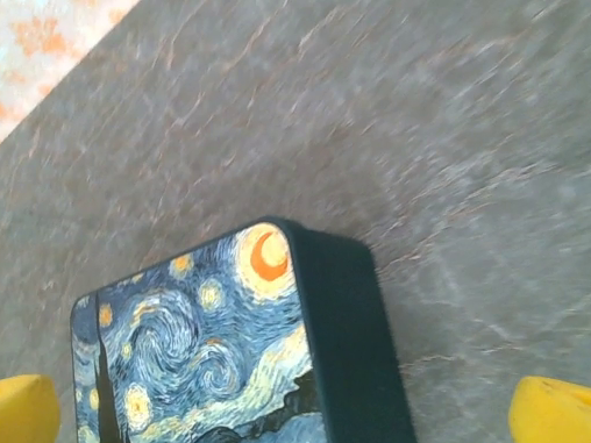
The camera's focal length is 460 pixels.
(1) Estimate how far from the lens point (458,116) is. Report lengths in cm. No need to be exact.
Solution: ~23 centimetres.
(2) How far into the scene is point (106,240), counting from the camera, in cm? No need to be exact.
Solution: ~39 centimetres.
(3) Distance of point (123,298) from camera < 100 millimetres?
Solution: No.
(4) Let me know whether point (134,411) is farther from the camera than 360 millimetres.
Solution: No.
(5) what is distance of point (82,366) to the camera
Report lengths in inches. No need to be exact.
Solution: ~10 inches.
